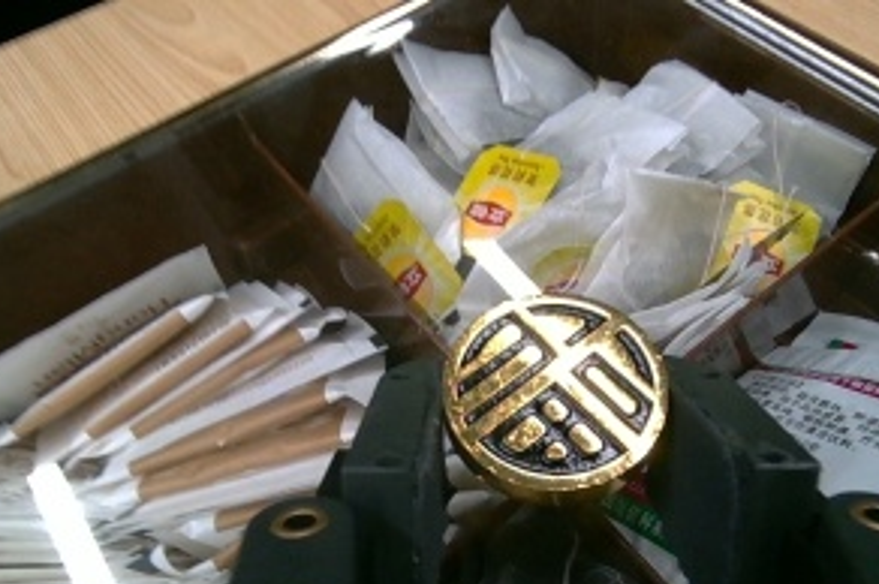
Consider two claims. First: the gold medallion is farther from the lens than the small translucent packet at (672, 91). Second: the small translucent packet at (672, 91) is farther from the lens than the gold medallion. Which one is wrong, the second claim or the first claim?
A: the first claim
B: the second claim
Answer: A
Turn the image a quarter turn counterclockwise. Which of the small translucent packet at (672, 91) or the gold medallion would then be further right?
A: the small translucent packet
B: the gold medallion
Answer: B
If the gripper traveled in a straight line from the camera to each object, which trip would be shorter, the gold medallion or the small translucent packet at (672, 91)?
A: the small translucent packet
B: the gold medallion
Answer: B
